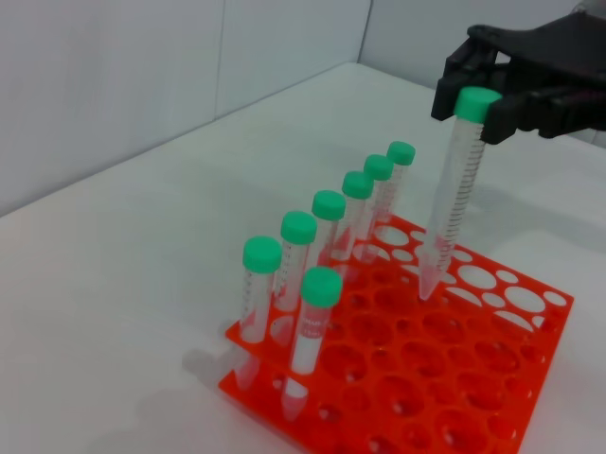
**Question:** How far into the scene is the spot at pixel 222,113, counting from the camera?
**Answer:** 0.707 m.

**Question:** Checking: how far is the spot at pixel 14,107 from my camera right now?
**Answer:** 0.448 m.

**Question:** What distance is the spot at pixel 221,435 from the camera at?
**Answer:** 0.344 m.

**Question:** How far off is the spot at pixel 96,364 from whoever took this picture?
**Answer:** 0.370 m.

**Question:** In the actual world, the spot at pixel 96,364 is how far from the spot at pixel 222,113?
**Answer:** 0.408 m.

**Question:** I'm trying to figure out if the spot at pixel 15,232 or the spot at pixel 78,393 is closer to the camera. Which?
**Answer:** The spot at pixel 78,393.

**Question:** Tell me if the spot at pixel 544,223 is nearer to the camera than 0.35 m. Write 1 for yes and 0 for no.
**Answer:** 0

